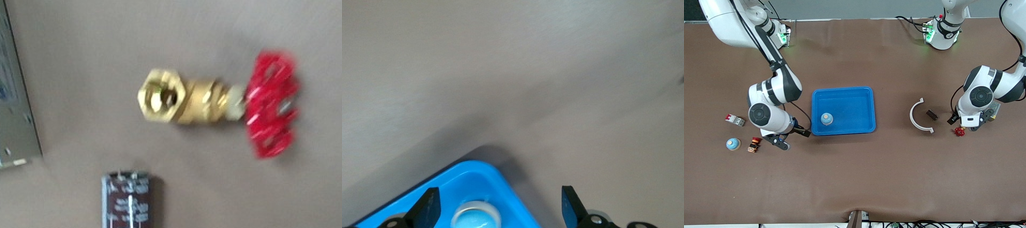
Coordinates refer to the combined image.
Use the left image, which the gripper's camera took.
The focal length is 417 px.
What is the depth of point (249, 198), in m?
0.23
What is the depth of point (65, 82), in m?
0.26
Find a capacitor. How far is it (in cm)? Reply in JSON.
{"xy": [125, 215], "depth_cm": 23.5}
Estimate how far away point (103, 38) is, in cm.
25.3
